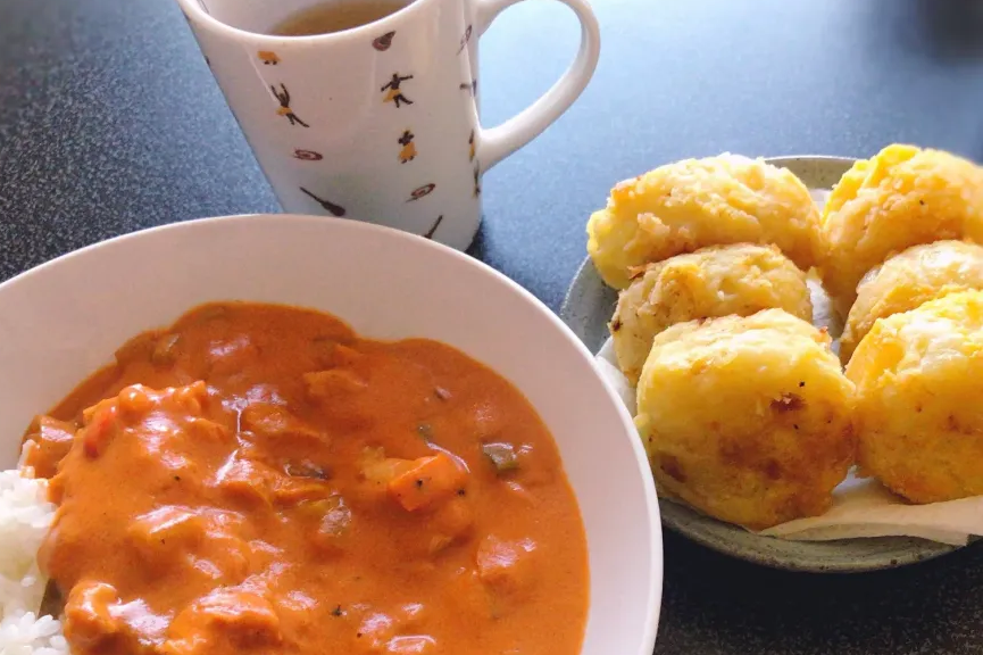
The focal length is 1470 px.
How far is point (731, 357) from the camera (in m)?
0.377
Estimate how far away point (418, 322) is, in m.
0.428
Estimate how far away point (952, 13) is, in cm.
50.5
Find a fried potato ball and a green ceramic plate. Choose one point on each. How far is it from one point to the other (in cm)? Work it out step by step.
Fried potato ball: at (702, 214), depth ≈ 41.2 cm
Green ceramic plate: at (721, 535), depth ≈ 38.6 cm
Gap across the image ≈ 9.0 cm
Depth gap = 41.2 - 38.6 = 2.6 cm
Straight-line distance = √(gap across the image² + depth gap²) = √(9.0² + 2.6²) = 9.4 cm
